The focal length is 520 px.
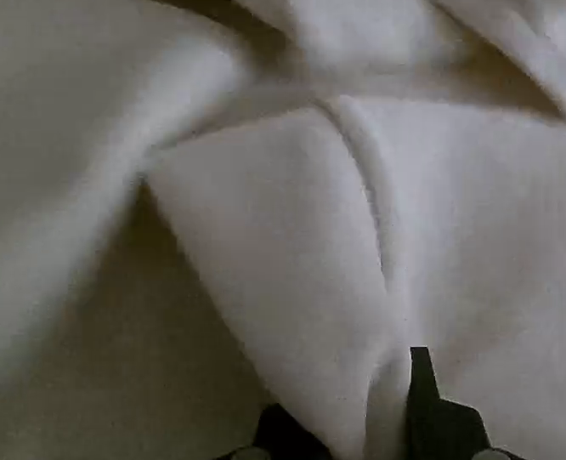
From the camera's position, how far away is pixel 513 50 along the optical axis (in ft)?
0.567

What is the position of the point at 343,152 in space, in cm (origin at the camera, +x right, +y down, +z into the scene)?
(1.7, -2.2, 14.6)

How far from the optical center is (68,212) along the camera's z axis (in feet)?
0.419

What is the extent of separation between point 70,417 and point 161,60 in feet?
0.338

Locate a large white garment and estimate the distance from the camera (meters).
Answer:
(466, 208), 0.152 meters

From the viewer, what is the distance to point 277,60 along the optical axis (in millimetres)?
168

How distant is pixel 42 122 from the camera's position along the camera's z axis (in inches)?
5.49

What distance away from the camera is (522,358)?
132 mm

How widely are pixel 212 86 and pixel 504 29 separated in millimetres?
108

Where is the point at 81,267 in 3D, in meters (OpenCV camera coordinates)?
(-0.052, 0.009, 0.128)

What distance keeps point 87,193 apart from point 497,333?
0.116m

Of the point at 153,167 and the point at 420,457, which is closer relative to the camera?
the point at 420,457

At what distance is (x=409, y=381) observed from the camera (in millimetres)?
102

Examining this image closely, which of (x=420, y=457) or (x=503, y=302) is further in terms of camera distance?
(x=503, y=302)

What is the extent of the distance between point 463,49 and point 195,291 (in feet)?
0.424

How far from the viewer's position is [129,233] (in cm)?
13.6

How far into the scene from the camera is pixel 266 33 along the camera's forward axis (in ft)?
0.551

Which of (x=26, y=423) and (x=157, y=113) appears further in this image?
(x=157, y=113)
